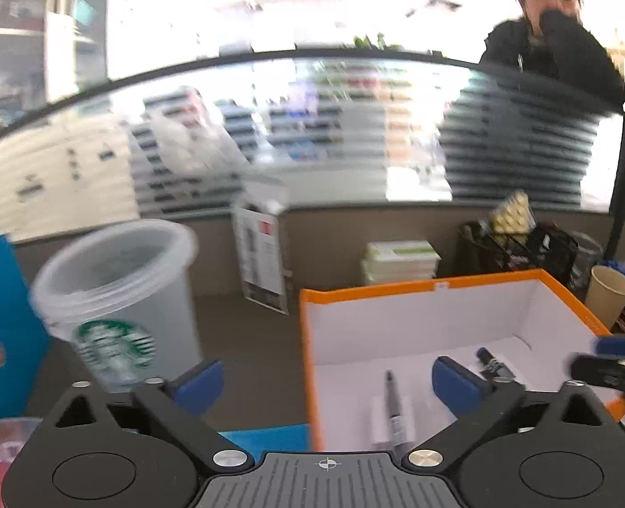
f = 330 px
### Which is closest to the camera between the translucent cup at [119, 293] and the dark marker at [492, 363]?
the translucent cup

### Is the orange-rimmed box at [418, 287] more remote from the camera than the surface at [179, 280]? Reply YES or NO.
YES

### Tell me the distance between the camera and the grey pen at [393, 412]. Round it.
about 27 cm

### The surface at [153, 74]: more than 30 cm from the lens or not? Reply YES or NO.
YES

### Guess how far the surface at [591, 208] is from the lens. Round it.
about 48 cm

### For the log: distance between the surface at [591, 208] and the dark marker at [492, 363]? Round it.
about 44 cm

